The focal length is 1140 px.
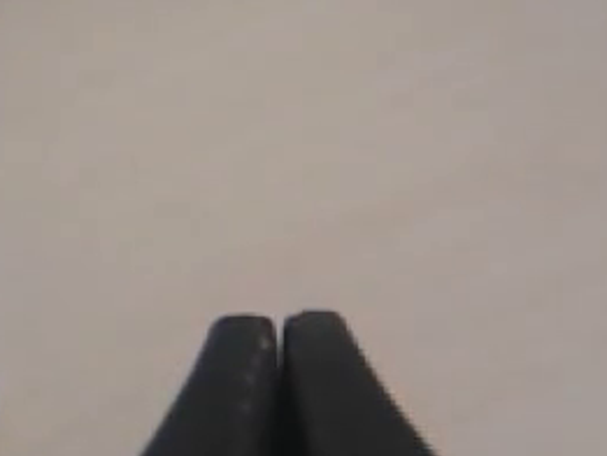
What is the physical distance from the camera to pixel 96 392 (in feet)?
1.334

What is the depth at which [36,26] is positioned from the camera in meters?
0.632

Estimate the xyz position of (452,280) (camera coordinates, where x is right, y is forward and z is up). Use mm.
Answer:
(52, 407, -18)

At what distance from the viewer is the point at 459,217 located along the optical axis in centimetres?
43.1

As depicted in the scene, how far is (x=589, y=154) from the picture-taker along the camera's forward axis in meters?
0.441

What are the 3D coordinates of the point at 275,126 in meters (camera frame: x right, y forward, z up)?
(-0.012, 0.502, 0.044)

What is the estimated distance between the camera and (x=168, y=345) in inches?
16.33

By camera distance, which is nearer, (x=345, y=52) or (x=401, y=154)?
(x=401, y=154)

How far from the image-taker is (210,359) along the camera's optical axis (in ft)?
0.349

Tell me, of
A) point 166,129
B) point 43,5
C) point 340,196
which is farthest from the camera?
point 43,5

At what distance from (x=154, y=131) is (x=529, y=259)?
0.194 m

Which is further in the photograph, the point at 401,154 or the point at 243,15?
the point at 243,15

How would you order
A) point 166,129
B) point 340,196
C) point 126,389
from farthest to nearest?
point 166,129 > point 340,196 > point 126,389

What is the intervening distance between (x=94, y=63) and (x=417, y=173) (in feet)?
0.689

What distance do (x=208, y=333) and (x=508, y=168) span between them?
131 millimetres

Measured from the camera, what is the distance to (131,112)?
53.8cm

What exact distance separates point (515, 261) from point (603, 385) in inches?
2.39

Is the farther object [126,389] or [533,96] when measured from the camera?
[533,96]

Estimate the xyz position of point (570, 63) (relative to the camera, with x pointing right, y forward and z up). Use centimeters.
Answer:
(11.4, 48.7, 7.0)

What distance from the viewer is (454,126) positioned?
473mm

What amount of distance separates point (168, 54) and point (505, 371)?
273 millimetres

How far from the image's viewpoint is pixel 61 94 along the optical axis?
567 millimetres
